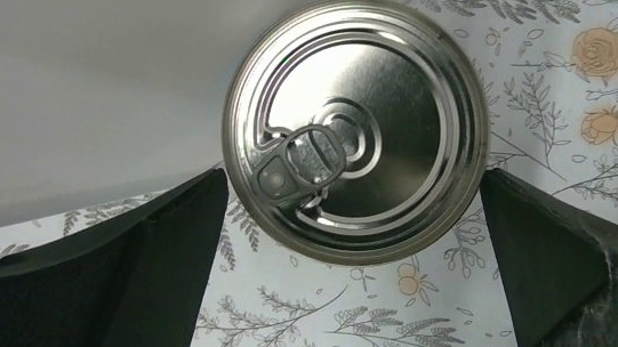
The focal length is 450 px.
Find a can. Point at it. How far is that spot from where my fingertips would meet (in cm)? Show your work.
Where the fingertips would meet: at (355, 178), depth ≈ 14.9 cm
Can: at (356, 128), depth ≈ 14.1 cm
Ahead = object depth - fingertip depth = 14.1 - 14.9 = -0.8 cm
Right of the fingertips ≈ 0.1 cm
Down from the fingertips ≈ -1.7 cm
Straight-line distance = sqrt(ahead^2 + right^2 + down^2) = sqrt((-0.8)^2 + 0.1^2 + (-1.7)^2) = 1.9 cm
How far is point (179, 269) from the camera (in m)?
0.112
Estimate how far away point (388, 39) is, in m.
0.139
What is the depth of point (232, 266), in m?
0.259
